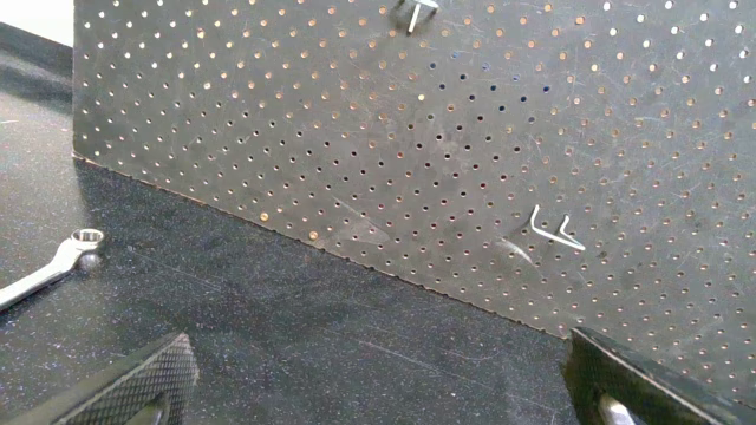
Relative to the wrench @ (85, 240), the gripper is on the right.
The pegboard @ (382, 139) is placed, relative to the wrench @ (85, 240), to the right in this shot.
Considering only the image's vertical axis, the way the wrench @ (85, 240) lies from the pegboard @ (382, 139) is down.
